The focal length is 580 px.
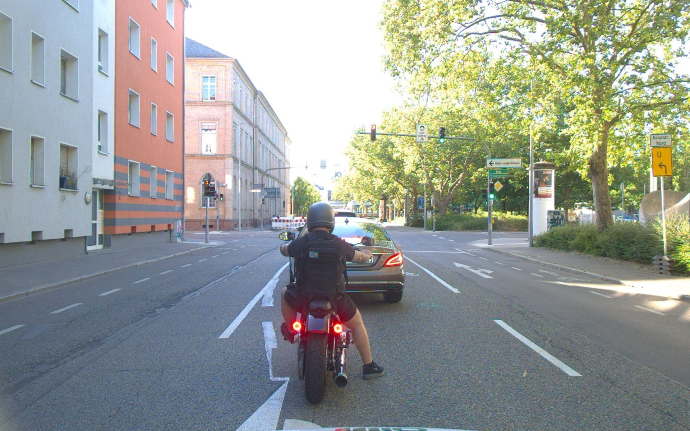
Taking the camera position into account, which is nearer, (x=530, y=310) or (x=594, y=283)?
(x=530, y=310)

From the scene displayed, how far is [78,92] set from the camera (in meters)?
18.7

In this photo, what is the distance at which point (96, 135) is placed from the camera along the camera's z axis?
66.1ft

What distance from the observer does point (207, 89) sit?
53.7 meters

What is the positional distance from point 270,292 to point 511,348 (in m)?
5.75

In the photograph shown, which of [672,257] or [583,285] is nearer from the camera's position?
[583,285]

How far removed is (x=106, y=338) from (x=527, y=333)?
5.48 meters

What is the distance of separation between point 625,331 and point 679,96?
18.3 m

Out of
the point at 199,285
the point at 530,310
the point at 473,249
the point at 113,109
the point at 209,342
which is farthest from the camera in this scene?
the point at 473,249

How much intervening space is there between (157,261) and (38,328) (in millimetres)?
11590

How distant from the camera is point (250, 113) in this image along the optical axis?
58.1 m

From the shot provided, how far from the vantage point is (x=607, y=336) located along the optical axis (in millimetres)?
7524

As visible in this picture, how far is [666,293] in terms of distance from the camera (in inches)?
480

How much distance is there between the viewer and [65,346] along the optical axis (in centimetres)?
690

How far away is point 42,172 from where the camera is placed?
1657cm

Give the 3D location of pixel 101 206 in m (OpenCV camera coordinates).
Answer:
(-9.30, -0.21, 21.69)

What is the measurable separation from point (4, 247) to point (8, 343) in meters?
9.02

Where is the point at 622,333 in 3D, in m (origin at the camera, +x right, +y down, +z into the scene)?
(3.62, 1.54, 7.73)

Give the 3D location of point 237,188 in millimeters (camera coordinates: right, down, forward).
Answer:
(-9935, -1941, 51104)

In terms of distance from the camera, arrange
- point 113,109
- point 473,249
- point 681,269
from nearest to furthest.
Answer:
point 681,269 → point 113,109 → point 473,249

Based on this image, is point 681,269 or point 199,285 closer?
point 199,285

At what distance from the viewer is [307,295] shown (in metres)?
4.94

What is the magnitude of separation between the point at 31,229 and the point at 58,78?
14.8 feet
